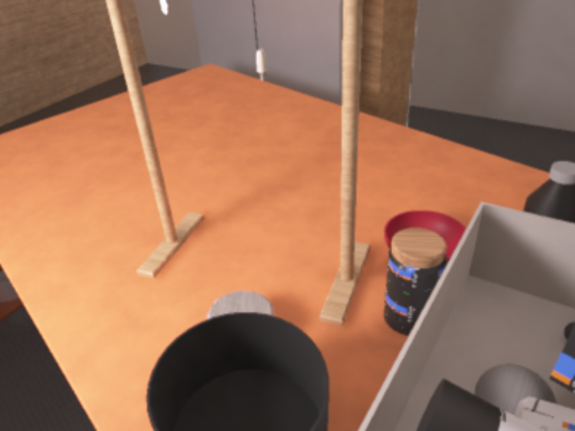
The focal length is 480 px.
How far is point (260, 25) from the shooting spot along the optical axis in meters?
1.555

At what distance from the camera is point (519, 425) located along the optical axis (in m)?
0.342

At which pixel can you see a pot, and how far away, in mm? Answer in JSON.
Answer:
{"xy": [228, 421], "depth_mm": 510}

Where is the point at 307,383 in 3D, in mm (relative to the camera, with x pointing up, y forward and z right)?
(-182, 523, 20)

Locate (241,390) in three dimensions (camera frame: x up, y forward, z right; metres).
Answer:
(-0.198, 0.540, -0.053)

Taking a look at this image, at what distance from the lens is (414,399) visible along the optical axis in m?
0.527

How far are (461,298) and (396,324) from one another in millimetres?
110

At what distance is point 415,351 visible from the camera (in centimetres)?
47.7

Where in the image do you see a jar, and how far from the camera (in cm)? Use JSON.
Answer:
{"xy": [412, 276], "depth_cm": 53.8}

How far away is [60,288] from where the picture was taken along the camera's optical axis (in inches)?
27.41

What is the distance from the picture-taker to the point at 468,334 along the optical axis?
1.951 feet

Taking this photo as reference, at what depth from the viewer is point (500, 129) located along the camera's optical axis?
264.4 centimetres

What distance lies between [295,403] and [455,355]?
7.65 inches

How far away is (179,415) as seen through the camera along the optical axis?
517 millimetres
